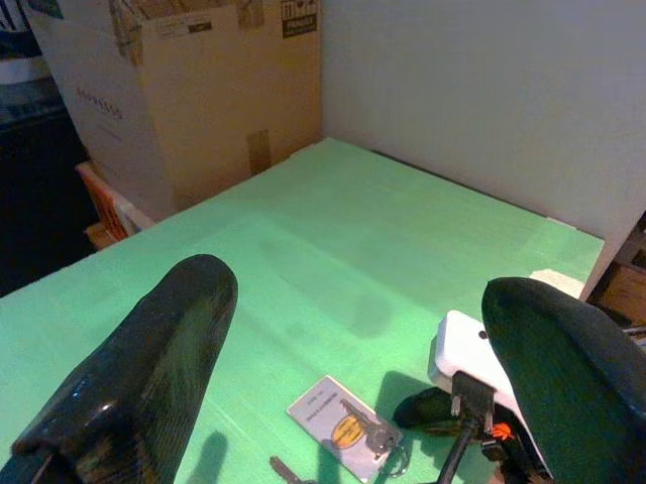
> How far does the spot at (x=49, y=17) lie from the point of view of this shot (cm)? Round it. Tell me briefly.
The spot at (x=49, y=17) lies at roughly 56 cm from the camera.
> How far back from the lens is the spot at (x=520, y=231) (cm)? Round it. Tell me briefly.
The distance between the lens and the spot at (x=520, y=231) is 54 cm.
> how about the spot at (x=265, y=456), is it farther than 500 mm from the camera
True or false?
False.
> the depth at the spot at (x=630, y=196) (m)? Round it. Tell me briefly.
The depth of the spot at (x=630, y=196) is 0.49 m.
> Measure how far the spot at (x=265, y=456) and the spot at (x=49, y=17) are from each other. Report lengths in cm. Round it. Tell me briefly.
The 3D distance between the spot at (x=265, y=456) and the spot at (x=49, y=17) comes to 65 cm.
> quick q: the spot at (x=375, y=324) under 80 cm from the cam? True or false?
True.
